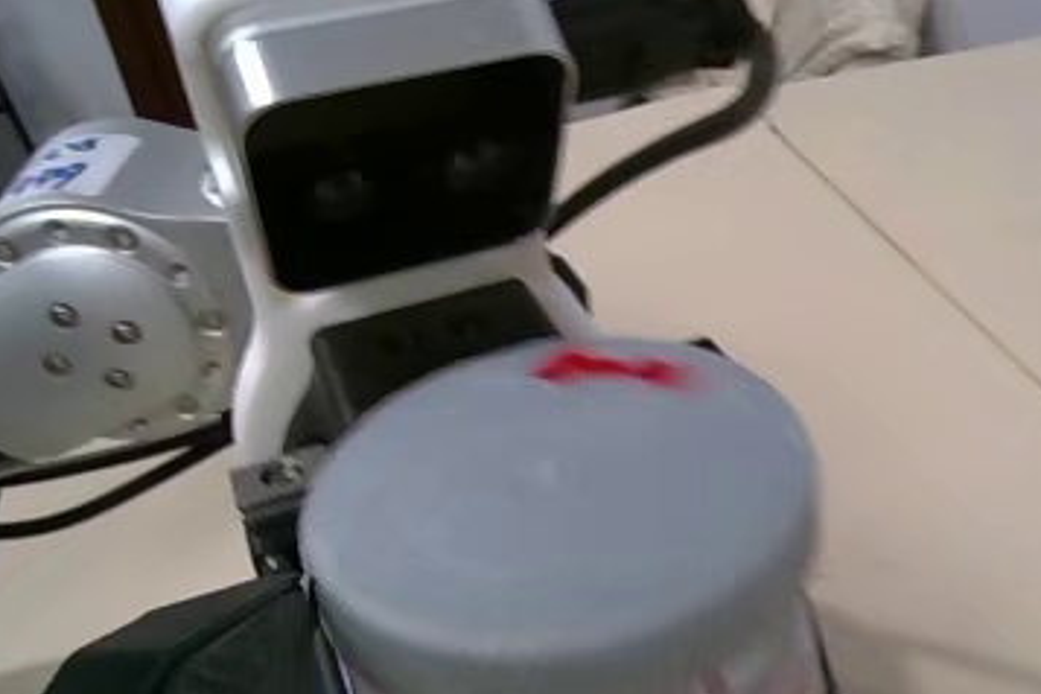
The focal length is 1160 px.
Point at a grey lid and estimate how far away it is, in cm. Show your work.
Pixel: (546, 535)
Opposite edges: (301, 540), (814, 519)
Size in the image = sqrt((814 - 301)^2 + (540 - 519)^2) = 513 px
Real size: about 4.5 cm
Depth = focal length * real size / size in the image = 1160 * 4.5 / 513 = 10.2 cm
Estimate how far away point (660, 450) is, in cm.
10.4
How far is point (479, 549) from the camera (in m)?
0.097
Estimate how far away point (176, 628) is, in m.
0.080
